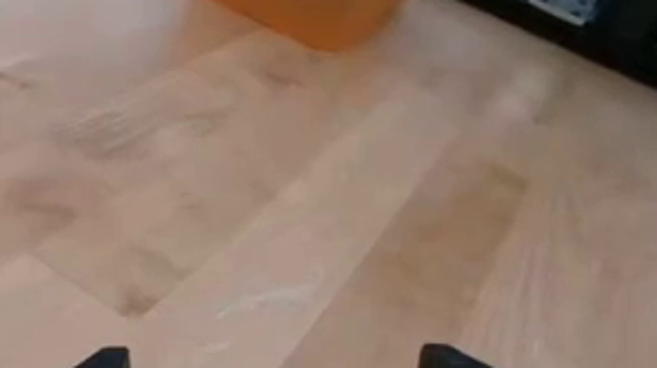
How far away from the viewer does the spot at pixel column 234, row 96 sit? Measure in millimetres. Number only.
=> 387
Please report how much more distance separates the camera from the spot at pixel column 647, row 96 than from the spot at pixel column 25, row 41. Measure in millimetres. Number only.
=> 273
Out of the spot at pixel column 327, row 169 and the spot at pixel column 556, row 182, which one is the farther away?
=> spot at pixel column 556, row 182
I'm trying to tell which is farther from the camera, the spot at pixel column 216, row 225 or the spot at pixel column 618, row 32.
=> spot at pixel column 618, row 32
